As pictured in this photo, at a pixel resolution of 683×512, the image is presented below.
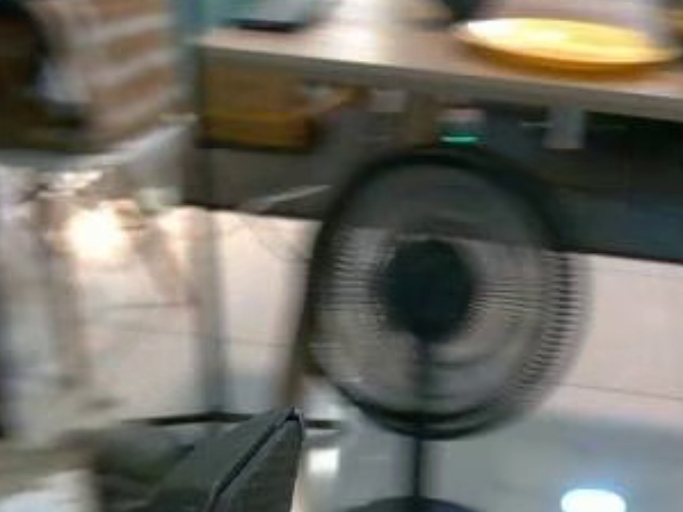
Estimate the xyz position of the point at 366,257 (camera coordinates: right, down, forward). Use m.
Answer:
(0.028, 0.001, 0.987)

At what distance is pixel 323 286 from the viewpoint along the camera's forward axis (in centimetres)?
98.2

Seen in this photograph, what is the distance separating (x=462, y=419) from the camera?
0.95 m

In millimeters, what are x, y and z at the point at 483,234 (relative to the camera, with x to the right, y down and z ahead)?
(152, -24, 980)

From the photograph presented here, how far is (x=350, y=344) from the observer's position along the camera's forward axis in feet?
3.21

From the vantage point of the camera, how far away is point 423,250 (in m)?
0.98

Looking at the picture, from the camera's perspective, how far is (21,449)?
898 mm

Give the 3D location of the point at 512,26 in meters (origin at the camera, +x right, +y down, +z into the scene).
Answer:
(0.179, -0.238, 0.961)

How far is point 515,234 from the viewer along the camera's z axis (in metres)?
0.98

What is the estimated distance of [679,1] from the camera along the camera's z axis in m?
0.92

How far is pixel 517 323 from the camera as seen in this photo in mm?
968

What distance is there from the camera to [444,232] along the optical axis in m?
0.98
